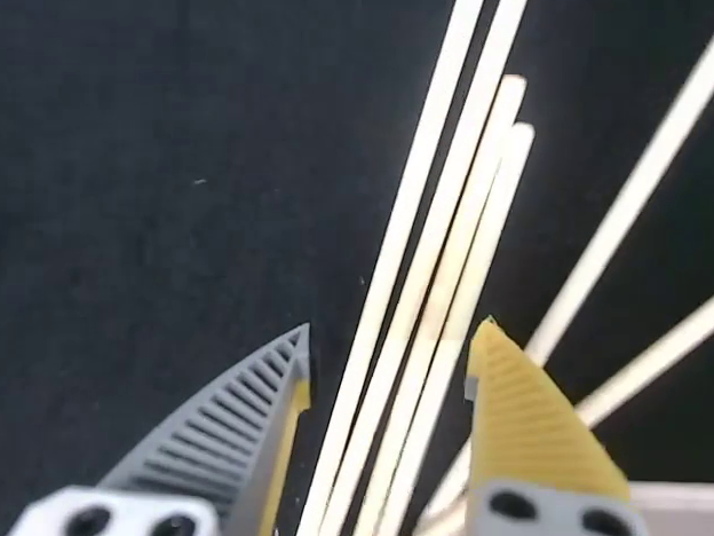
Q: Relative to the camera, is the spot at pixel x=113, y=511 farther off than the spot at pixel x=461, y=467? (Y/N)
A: N.
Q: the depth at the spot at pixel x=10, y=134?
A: Approx. 119 millimeters.
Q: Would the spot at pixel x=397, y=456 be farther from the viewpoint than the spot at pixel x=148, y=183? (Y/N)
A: Y.
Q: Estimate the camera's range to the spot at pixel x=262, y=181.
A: Approx. 124 millimeters.
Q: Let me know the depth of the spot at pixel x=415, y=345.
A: Approx. 139 millimeters.
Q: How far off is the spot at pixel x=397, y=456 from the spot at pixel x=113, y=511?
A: Approx. 92 millimeters.
